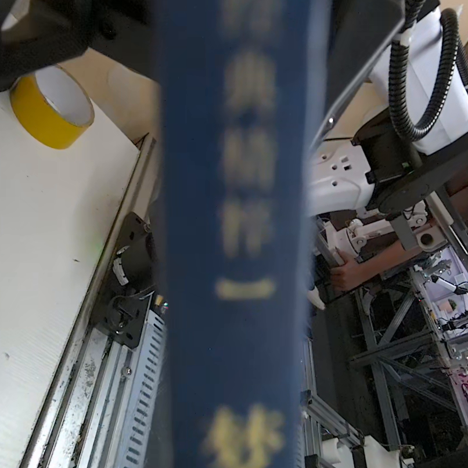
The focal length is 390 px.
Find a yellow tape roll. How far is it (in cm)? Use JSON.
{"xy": [51, 105], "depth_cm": 46.7}
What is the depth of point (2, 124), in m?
0.459
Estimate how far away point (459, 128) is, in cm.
35.6
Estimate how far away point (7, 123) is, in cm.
46.5
